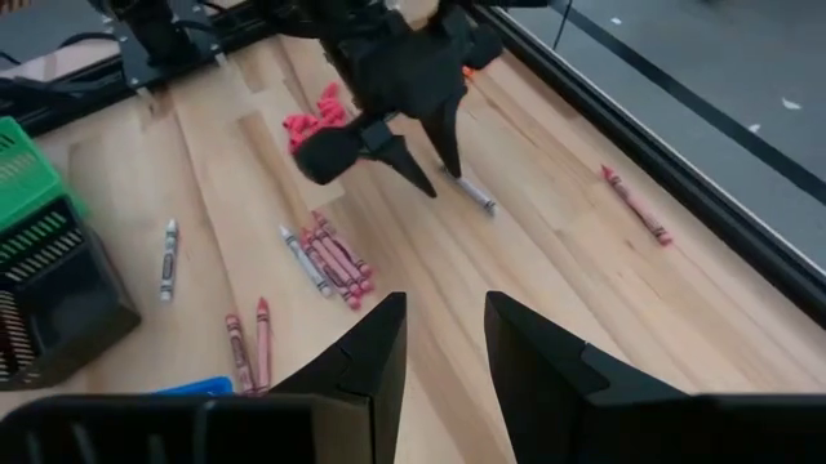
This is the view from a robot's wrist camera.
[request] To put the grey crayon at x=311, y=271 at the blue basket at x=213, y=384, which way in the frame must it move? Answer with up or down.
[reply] down
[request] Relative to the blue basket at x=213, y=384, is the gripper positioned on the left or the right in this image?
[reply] right
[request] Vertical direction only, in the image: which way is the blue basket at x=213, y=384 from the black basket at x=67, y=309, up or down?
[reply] down
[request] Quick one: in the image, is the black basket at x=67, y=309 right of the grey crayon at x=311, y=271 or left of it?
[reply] left
